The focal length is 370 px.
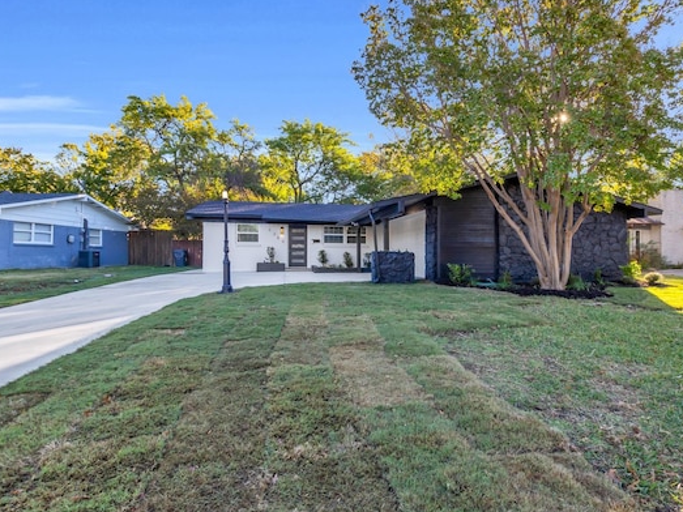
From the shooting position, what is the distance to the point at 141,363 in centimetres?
374

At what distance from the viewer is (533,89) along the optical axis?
776cm

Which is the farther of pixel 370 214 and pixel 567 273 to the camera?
pixel 370 214

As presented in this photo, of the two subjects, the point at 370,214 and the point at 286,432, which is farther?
the point at 370,214

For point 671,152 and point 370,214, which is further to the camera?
point 370,214

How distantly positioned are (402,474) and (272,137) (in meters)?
26.5

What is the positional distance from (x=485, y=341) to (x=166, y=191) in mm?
22576

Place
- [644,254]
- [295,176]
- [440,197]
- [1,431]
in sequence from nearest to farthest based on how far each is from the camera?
1. [1,431]
2. [440,197]
3. [644,254]
4. [295,176]

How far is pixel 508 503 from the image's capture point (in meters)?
1.67

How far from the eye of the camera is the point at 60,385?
329 cm

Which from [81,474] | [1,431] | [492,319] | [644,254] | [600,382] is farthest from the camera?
[644,254]

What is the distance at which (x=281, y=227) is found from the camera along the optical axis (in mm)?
16750

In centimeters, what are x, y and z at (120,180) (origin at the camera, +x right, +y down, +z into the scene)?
(-1516, -521, 2637)

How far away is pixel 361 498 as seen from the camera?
5.76ft

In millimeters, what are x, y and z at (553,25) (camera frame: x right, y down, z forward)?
(4468, -4861, 7401)

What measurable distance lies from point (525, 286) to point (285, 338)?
782 centimetres

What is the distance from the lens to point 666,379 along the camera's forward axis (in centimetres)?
327

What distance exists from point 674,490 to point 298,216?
51.2 feet

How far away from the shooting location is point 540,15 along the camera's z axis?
7.58 m

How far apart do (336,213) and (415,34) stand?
32.0 feet

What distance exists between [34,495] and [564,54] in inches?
384

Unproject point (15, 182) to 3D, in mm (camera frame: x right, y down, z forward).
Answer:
(-21098, -4819, 25230)

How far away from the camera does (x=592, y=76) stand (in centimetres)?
673
